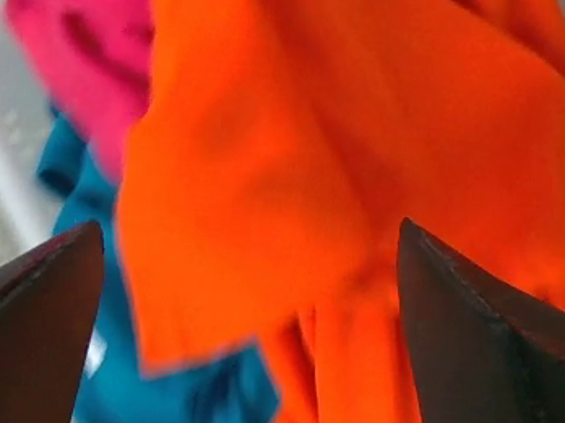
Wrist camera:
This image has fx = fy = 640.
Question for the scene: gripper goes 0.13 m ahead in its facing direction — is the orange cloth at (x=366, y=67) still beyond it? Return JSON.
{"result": false}
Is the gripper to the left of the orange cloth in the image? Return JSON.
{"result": true}
